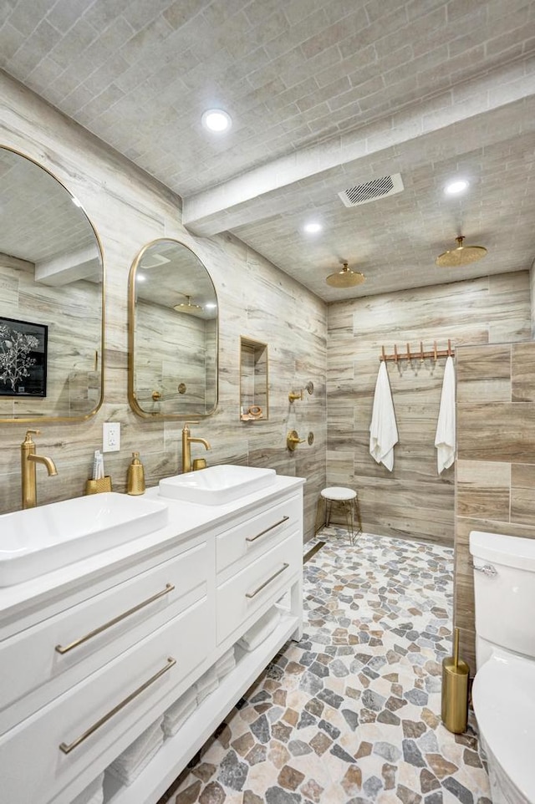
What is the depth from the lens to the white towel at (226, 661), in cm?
151.5
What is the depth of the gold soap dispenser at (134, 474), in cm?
163.1
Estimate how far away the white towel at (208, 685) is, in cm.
141.9
